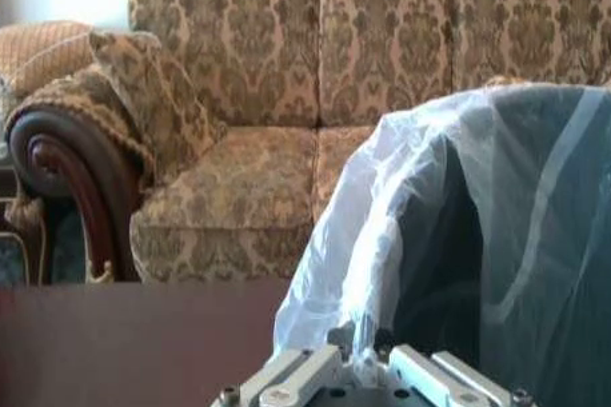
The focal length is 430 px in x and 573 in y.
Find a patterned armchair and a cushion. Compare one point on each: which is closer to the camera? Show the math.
Patterned armchair: pixel (298, 44), depth ≈ 172.5 cm
Cushion: pixel (232, 220), depth ≈ 123.5 cm
Comparison: 123.5 < 172.5
Closer: cushion
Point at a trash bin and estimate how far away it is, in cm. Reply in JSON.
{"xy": [559, 236], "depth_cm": 25.3}
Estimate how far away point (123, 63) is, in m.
1.282
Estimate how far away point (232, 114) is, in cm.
173.1
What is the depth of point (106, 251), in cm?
129.8
